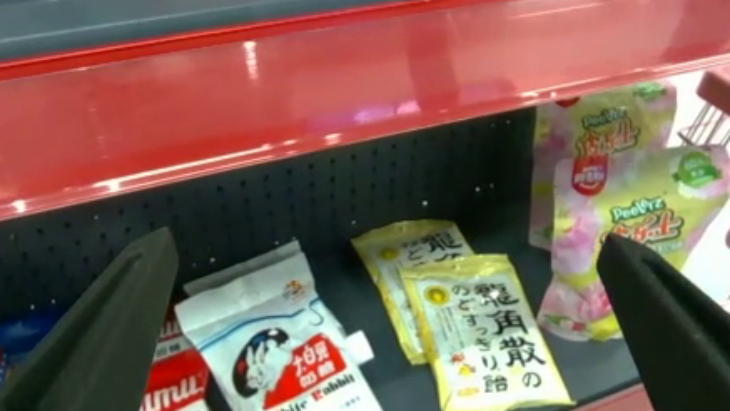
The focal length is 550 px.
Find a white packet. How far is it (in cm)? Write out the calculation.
Location: (263, 329)
Endpoints: (231, 408), (353, 346)
Size in the image = sqrt((353 - 231)^2 + (408 - 346)^2) = 137 px
True size: about 12.6 cm
Distance from the camera = focal length * true size / size in the image = 550 * 12.6 / 137 = 50.6 cm
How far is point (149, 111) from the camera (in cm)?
16.0
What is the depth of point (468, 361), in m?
0.527
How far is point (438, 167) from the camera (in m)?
0.635
